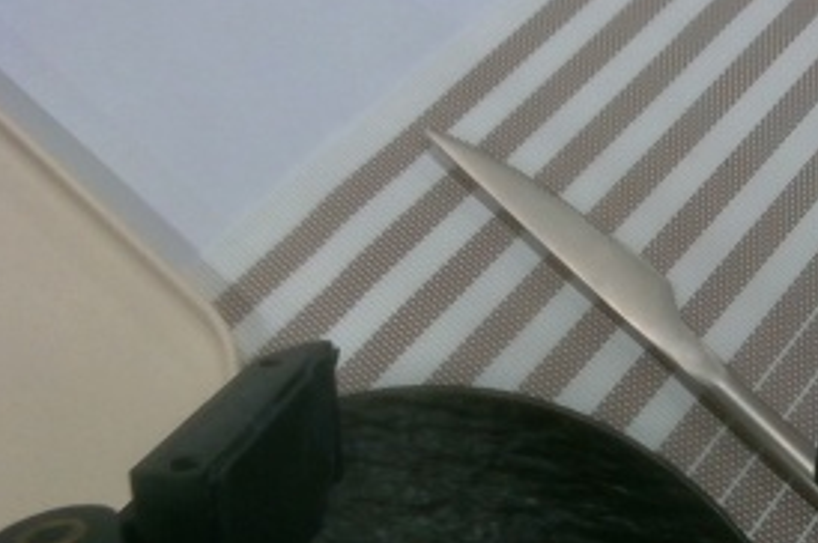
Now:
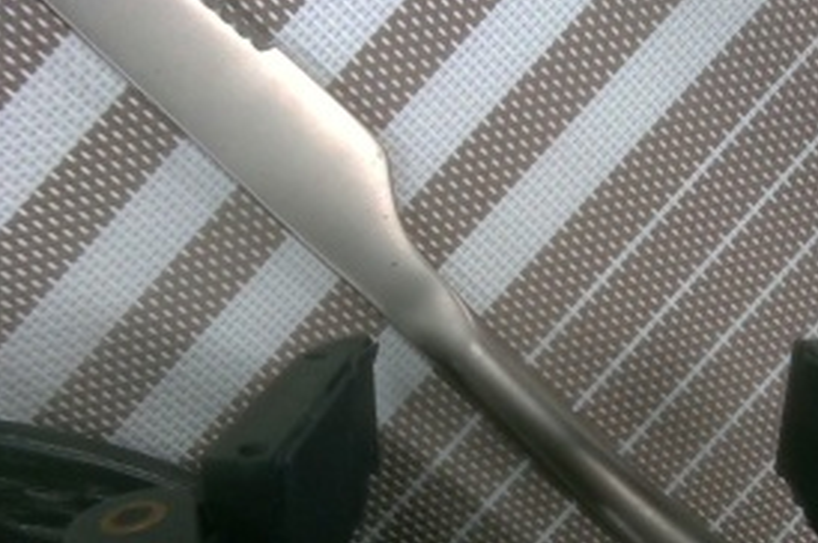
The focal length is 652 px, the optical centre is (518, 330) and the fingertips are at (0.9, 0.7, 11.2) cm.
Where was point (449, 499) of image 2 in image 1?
[711, 478]
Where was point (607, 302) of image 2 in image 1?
[790, 364]
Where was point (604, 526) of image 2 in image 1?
[807, 498]
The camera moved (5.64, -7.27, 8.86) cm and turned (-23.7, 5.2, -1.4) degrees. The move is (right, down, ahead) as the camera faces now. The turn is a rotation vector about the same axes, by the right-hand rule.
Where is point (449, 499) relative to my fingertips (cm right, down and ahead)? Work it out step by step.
Same point in image 1: (711, 478)
Lens distortion: small
Without the rotation = (711, 478) rotated by (23.7, -5.2, 1.4) degrees = (646, 208)
Disparity in y = 208 − 499 = -291 px
Pixels from centre = 208 − 330 = -122 px
Depth = (focal length × move down − pixels from centre × move ahead) ÷ disparity = (652 × (-7.27) − (-122) × 8.86) ÷ (-291) = (-4740.04 − (-1080.92)) ÷ (-291) = -3659.12 ÷ (-291) = 12.6 cm
Right of the camera = (x − centre x) × depth ÷ focal length = (449 − 518) × 12.6 ÷ 652 = -1.3 cm
Down from the camera = (y − centre y) × depth ÷ focal length = (499 − 330) × 12.6 ÷ 652 = 3.3 cm
Offset = (right, down, depth) − fingertips = (-1.3, 3.3, 12.6) − (0.9, 0.7, 11.2) = (-2.2, 2.6, 1.4) cm
Between the fingers? no
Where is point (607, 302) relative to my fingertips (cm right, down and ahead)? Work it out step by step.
Same point in image 1: (790, 364)
Lens distortion: small
Without the rotation = (790, 364) rotated by (23.7, -5.2, 1.4) degrees = (740, 93)
Disparity in y = 93 − 302 = -209 px
Pixels from centre = 93 − 330 = -237 px
Depth = (focal length × move down − pixels from centre × move ahead) ÷ disparity = (652 × (-7.27) − (-237) × 8.86) ÷ (-209) = (-4740.04 − (-2099.82)) ÷ (-209) = -2640.22 ÷ (-209) = 12.6 cm
Right of the camera = (x − centre x) × depth ÷ focal length = (607 − 518) × 12.6 ÷ 652 = 1.7 cm
Down from the camera = (y − centre y) × depth ÷ focal length = (302 − 330) × 12.6 ÷ 652 = -0.5 cm
Offset = (right, down, depth) − fingertips = (1.7, -0.5, 12.6) − (0.9, 0.7, 11.2) = (0.8, -1.2, 1.4) cm
Between the fingers? no
